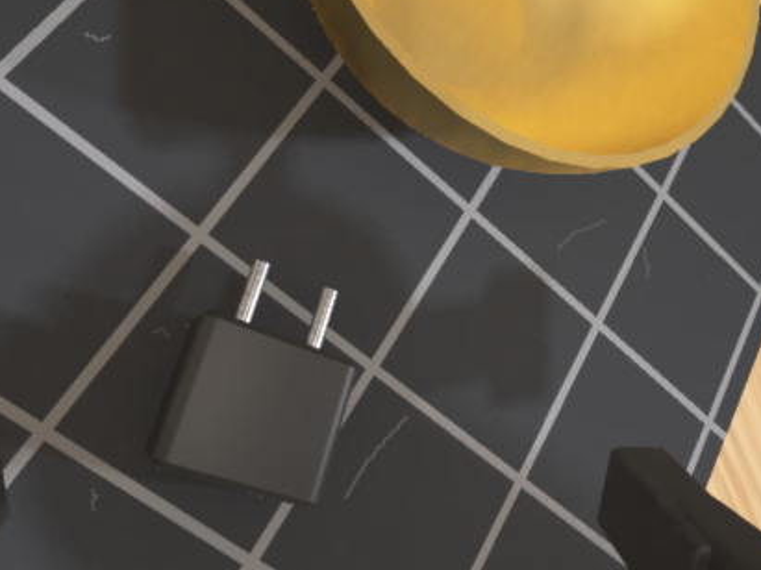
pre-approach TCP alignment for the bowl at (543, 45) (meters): 0.077 right, 0.079 up
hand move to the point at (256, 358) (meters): 0.013 left, 0.006 up, 0.038 forward
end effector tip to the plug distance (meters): 0.037
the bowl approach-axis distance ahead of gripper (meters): 0.128
